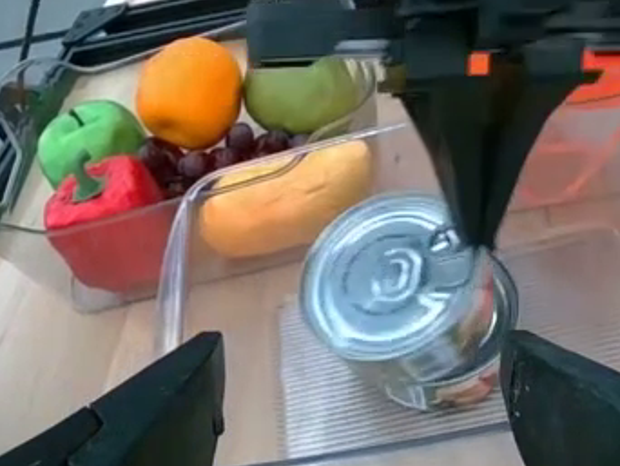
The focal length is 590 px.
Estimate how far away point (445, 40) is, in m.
0.202
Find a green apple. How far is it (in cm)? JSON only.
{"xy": [96, 127], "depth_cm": 38.9}
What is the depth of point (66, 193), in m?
0.360
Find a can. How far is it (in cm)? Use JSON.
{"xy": [406, 294], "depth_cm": 25.8}
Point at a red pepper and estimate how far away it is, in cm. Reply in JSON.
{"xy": [109, 245], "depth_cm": 34.8}
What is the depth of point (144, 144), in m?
0.392
